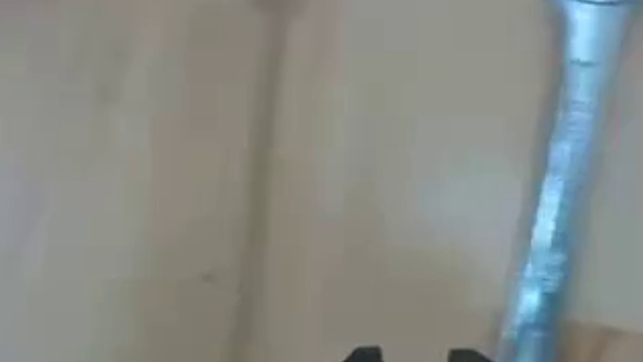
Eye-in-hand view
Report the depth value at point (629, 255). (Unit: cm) 15.2
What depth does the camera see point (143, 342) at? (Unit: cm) 15.8
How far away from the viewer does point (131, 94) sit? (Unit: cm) 16.6
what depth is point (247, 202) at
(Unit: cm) 16.0
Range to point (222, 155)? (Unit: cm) 16.2
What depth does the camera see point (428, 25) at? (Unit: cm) 16.2
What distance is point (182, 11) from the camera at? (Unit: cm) 16.7
